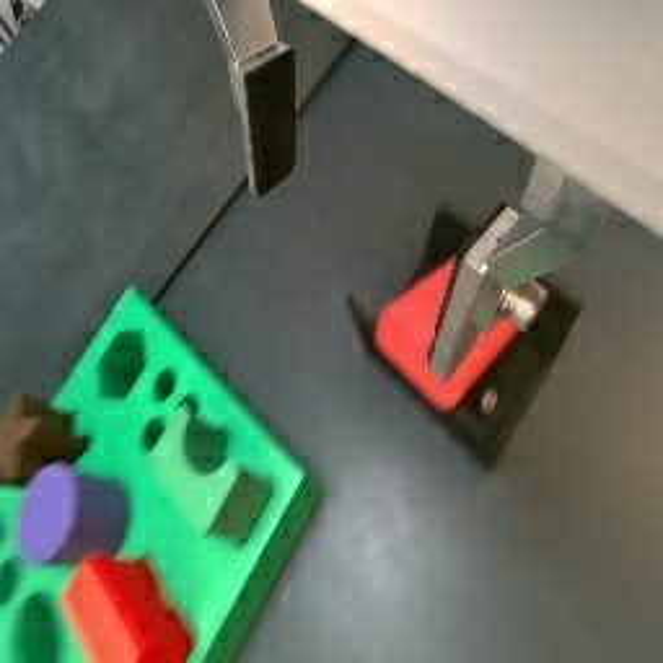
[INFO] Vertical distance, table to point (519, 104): 26.6 centimeters.
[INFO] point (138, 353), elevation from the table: 2.0 centimeters.
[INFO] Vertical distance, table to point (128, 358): 2.4 centimeters.
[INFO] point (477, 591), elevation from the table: 0.0 centimeters.
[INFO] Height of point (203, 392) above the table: 4.9 centimeters.
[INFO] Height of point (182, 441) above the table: 10.0 centimeters.
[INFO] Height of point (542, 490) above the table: 0.0 centimeters.
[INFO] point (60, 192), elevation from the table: 9.3 centimeters.
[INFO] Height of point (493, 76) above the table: 26.8 centimeters.
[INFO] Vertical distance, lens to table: 32.0 centimeters.
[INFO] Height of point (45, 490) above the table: 10.0 centimeters.
